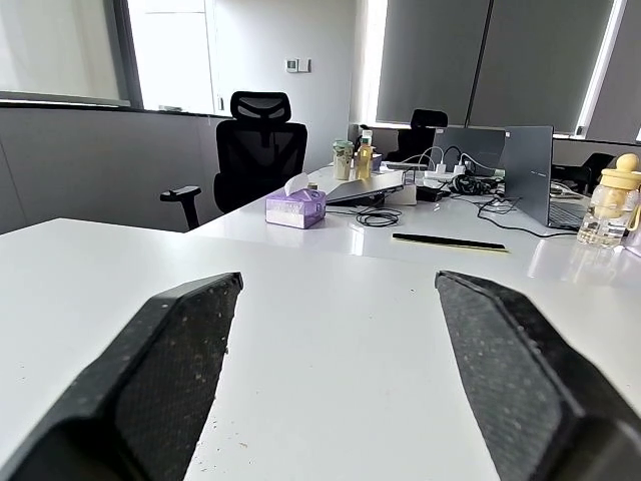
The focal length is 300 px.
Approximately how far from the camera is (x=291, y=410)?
233 millimetres

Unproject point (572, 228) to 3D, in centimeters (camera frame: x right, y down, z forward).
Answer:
(58.3, -7.7, 73.9)

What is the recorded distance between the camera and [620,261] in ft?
1.890

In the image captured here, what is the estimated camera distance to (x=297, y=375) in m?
0.265

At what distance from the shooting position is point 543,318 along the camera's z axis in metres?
0.063

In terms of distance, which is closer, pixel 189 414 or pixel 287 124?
pixel 189 414

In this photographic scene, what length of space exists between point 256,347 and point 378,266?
0.256 metres

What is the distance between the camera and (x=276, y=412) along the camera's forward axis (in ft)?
0.754

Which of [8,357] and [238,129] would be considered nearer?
[8,357]

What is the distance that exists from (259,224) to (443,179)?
84.8 centimetres

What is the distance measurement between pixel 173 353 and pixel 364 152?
1.159 m

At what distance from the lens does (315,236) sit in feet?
1.957

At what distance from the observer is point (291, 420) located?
0.736 ft

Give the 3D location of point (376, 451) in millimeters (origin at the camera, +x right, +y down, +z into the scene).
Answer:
(30, 130, 207)

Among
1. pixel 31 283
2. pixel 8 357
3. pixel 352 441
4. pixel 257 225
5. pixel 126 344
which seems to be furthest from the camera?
pixel 257 225

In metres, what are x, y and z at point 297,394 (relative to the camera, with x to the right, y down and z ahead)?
(-0.027, 0.108, 0.246)

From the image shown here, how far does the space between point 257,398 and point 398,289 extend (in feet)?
0.804

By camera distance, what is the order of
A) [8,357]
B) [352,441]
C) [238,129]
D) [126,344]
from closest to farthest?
[126,344]
[352,441]
[8,357]
[238,129]

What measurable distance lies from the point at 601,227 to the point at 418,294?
1.637ft

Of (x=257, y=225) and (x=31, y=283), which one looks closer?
(x=31, y=283)

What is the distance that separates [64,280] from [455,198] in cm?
100.5

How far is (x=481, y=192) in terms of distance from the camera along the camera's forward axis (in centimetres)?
107.4

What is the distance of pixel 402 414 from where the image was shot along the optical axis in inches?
9.30
